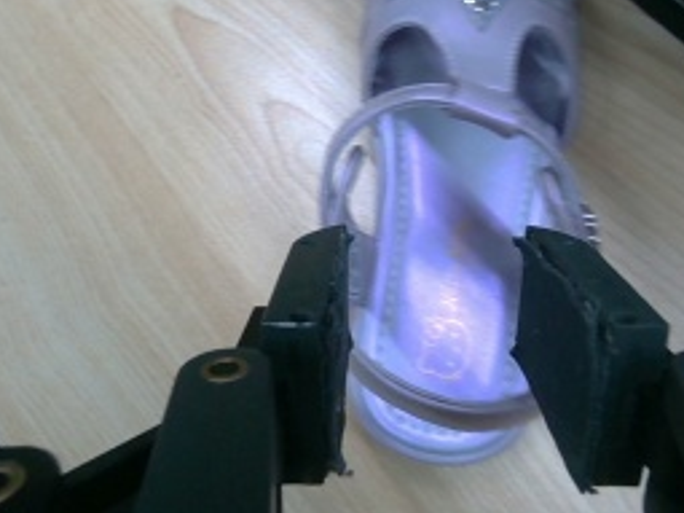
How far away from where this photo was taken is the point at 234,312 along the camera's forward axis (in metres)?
0.186

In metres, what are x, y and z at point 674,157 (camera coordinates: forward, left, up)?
(0.185, -0.111, 0.033)

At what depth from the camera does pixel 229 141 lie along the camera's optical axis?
204mm

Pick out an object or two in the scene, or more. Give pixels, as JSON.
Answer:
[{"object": "sandal", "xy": [460, 202]}]

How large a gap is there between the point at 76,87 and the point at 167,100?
3.5 centimetres

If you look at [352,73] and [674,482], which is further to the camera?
[352,73]

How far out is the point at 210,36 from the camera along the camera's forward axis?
21.7 centimetres

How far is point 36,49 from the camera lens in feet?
0.730

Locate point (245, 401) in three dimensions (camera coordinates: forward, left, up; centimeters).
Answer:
(6.6, 1.1, -1.6)

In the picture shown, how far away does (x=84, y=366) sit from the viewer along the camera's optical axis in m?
0.187

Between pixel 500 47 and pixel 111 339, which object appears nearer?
pixel 500 47

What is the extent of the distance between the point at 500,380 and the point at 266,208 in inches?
3.90

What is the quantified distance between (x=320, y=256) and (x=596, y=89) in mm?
149

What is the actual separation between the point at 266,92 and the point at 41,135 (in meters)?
0.081

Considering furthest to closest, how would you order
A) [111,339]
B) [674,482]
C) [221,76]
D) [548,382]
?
[221,76]
[111,339]
[548,382]
[674,482]

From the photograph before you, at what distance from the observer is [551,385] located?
0.285ft

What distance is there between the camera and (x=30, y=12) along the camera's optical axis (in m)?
0.228

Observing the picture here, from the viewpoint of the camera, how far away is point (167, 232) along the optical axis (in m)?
0.196
